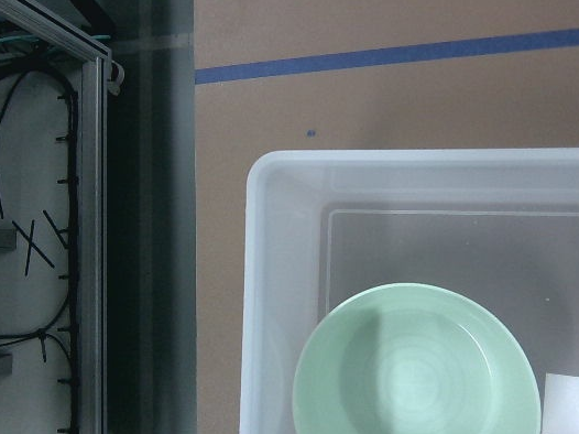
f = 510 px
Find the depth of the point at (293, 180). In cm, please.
24.6 cm

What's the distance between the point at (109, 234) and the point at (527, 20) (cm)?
118.2 cm

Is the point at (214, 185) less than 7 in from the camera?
No

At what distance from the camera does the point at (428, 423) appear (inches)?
11.4 in

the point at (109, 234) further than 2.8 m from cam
No

